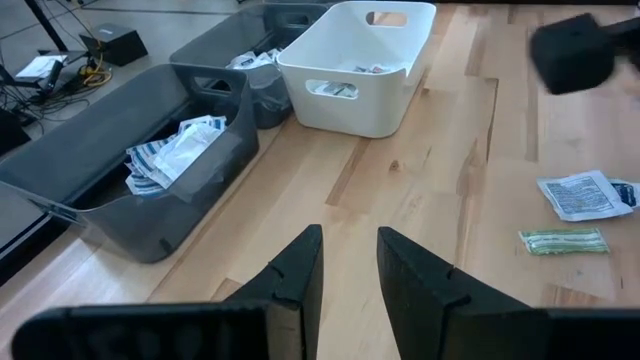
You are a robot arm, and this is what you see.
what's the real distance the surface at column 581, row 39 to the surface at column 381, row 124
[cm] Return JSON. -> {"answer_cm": 17.2}
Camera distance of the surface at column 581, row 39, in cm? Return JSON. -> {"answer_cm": 21.6}
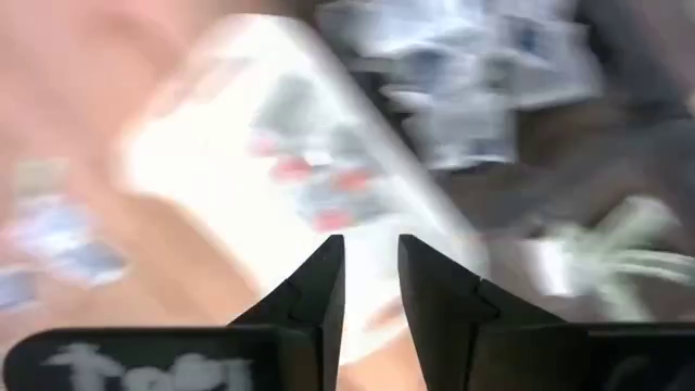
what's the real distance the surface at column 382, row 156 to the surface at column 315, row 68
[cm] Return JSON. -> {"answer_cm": 8.1}
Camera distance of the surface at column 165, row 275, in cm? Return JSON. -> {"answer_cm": 34.2}
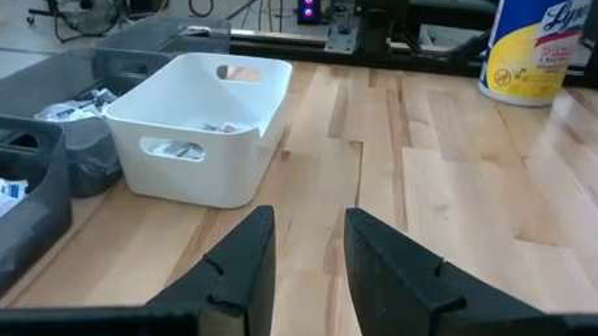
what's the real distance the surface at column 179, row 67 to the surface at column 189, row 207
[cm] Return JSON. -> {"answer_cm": 18.9}
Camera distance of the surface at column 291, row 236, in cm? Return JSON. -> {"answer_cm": 35.4}
